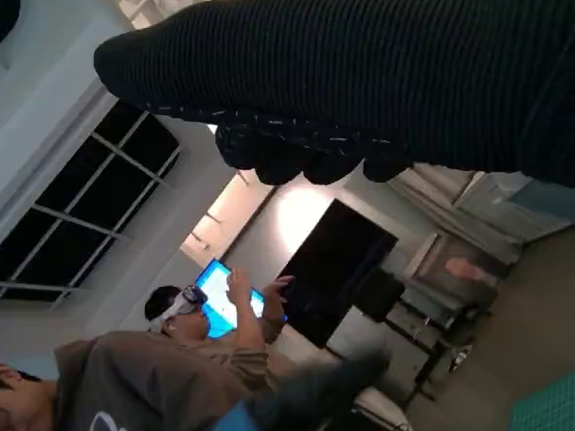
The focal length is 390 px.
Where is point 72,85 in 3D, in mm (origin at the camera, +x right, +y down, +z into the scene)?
(-1074, -651, 1922)

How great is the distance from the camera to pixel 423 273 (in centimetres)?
403.3

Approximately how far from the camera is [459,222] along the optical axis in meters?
4.159

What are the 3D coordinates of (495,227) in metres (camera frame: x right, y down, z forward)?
(2.118, 0.124, 3.992)

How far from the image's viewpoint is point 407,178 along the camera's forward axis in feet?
14.847

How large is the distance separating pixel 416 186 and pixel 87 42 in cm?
358.4

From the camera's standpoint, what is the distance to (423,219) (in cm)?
448.6

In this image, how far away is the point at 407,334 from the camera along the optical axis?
12.705ft

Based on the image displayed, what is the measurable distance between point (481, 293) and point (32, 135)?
12.647 feet

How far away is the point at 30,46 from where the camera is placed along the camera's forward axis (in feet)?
6.442

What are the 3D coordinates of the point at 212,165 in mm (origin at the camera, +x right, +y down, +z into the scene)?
(-711, -469, 3661)

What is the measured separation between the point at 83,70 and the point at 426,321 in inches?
140.66

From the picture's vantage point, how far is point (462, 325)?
12.269 ft

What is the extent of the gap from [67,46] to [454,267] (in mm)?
3741

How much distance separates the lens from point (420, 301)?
402.6cm

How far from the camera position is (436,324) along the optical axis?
3.884 meters

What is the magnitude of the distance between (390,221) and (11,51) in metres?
3.755
